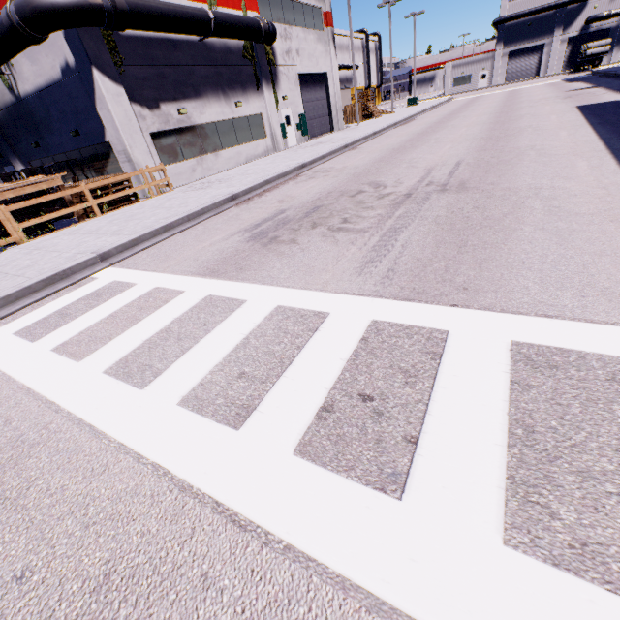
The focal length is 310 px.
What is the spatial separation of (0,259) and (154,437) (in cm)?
983

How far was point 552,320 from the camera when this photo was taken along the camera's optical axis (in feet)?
10.4

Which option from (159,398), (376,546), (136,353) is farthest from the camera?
(136,353)

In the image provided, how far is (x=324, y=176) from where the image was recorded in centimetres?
1202

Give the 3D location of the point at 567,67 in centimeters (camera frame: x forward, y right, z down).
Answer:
(5088, 4221, -3983)

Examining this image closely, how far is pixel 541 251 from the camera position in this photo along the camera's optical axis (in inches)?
172

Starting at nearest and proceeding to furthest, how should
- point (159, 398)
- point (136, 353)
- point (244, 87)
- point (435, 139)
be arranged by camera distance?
point (159, 398)
point (136, 353)
point (435, 139)
point (244, 87)

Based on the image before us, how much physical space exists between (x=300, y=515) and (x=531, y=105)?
27.5 metres

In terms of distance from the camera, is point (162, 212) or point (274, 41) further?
point (274, 41)

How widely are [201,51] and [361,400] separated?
20.6 m

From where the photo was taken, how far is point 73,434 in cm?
302

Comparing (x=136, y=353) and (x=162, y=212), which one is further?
(x=162, y=212)

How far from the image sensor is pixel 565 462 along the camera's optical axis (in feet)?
6.68

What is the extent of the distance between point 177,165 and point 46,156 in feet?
26.8

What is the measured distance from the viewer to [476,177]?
26.6 ft

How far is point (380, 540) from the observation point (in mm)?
1859

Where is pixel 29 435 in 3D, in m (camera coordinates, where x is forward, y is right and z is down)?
(3.12, -2.82, 1.26)

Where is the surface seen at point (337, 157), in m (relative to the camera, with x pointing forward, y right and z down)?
(15.81, 1.41, -7.78)

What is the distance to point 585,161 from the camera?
7602mm

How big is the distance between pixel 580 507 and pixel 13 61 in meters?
23.4

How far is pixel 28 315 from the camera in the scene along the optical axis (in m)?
5.70

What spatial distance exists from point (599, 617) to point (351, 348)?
2346 millimetres

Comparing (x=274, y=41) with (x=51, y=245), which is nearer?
(x=51, y=245)
